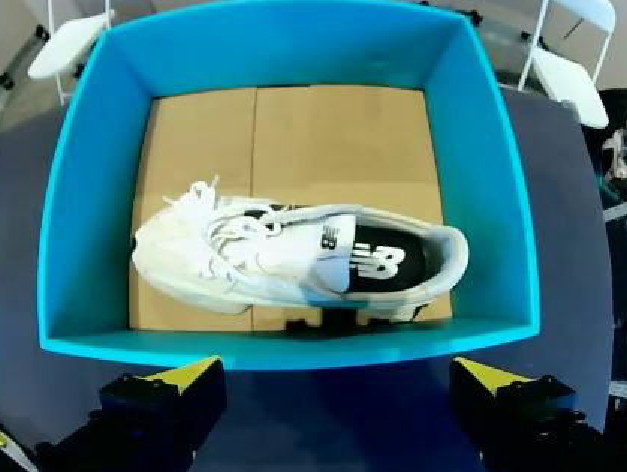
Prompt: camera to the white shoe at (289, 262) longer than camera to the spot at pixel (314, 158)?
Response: no

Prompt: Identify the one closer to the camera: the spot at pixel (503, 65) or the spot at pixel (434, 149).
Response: the spot at pixel (434, 149)

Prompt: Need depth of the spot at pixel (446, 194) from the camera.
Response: 32.2cm

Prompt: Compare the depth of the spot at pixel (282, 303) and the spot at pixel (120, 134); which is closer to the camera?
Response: the spot at pixel (282, 303)

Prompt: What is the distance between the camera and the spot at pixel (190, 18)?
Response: 23.3cm

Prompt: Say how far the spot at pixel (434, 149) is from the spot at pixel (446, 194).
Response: 6.3cm

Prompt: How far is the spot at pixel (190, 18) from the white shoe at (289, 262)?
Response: 25.0cm

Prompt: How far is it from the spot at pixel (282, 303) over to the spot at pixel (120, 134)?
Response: 25.7cm

